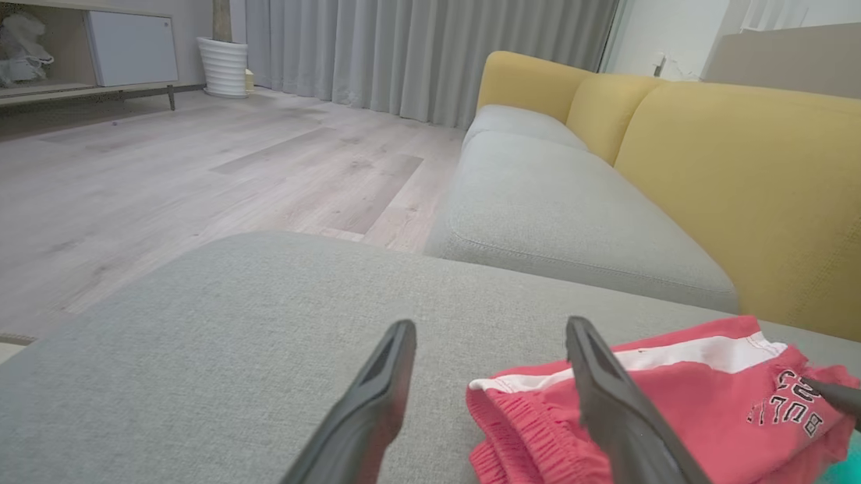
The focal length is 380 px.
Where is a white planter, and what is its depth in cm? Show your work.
Location: (223, 55)
Opposite edges: (203, 67), (246, 67)
Span in pixels = 246 - 203 = 43 px
Real span ~ 27.9 cm
Distance from the camera = focal length * real span / span in pixels = 380 * 27.9 / 43 = 246.6 cm
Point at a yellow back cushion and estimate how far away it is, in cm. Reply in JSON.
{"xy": [822, 188], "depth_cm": 58.9}
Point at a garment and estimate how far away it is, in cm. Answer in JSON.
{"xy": [763, 433], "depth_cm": 23.7}
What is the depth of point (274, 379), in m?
0.244
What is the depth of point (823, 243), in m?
0.577
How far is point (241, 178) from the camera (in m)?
1.479
